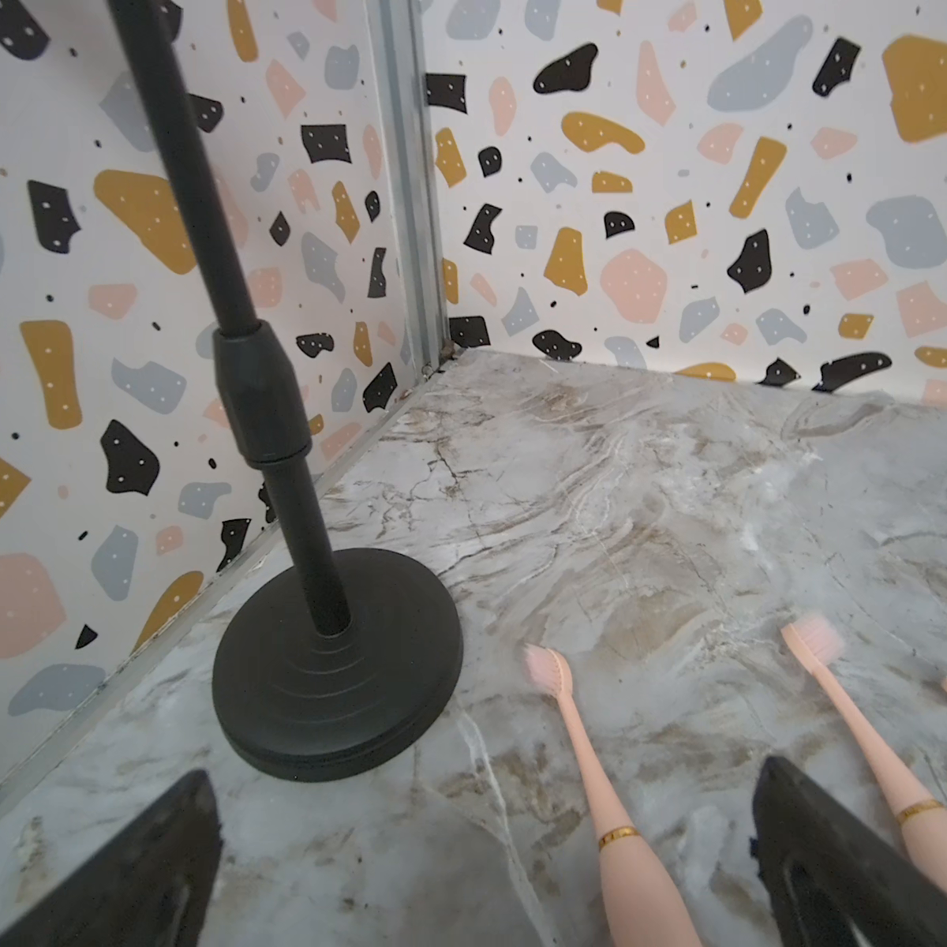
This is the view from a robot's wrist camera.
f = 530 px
1. Robot, how far forward along the approach axis is the pink toothbrush near (x=641, y=899) from your fingertips?
2.7 centimeters
2. How far left or right should I steer the arm to line up with the pink toothbrush near (x=641, y=899)?
right 4.9 centimeters
